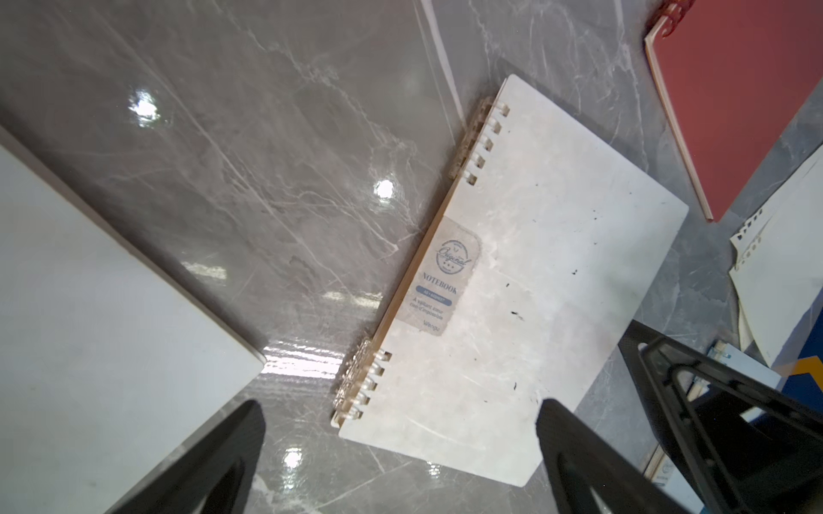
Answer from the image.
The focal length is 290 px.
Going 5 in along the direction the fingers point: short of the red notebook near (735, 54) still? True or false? true
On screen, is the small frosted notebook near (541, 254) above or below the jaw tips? The small frosted notebook near (541, 254) appears above the jaw tips in the picture.
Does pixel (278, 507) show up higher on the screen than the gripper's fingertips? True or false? False.
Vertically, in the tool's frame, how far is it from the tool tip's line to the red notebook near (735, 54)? For the arm to point straight at the red notebook near (735, 54), its up/down shift in the gripper's own frame is 4.6 in up.
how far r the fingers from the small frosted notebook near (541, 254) The separation between the fingertips and the small frosted notebook near (541, 254) measures 5.1 in.
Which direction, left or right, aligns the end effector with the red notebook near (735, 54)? Relative to the gripper, the red notebook near (735, 54) is on the right.
